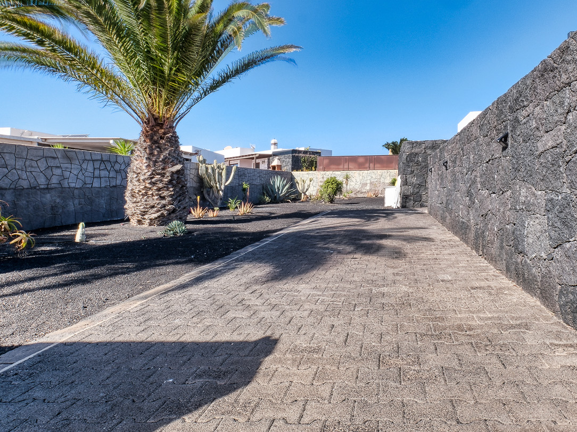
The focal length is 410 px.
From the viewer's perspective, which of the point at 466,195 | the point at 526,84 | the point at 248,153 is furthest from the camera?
the point at 248,153

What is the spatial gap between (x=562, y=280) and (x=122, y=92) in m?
8.12

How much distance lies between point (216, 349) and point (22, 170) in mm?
7227

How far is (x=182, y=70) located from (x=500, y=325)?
6977 millimetres

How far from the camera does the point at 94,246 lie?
6840 mm

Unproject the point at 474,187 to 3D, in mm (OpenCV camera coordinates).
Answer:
(2856, -445, 5794)

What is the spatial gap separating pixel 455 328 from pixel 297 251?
3543 mm

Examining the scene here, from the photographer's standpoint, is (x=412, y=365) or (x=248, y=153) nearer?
(x=412, y=365)

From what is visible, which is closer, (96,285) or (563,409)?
(563,409)

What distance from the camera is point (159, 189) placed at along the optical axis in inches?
345

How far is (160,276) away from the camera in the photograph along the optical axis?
16.7 feet

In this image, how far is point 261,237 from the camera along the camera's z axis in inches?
313

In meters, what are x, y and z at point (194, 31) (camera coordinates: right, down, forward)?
(-1.66, -3.46, 7.53)

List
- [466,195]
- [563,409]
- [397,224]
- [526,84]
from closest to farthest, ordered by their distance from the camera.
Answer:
[563,409] → [526,84] → [466,195] → [397,224]

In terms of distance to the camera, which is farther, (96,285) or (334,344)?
(96,285)

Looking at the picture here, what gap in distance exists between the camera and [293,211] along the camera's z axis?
13.4 meters

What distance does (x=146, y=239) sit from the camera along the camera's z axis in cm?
759

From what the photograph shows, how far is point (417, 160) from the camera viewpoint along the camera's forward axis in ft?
44.6

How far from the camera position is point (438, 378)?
230 centimetres

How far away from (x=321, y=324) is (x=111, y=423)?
59.3 inches

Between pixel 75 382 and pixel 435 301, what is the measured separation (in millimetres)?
2711

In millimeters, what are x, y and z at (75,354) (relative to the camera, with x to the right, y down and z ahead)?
(-1322, 860, 3032)

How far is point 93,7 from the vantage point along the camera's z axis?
6.82 meters
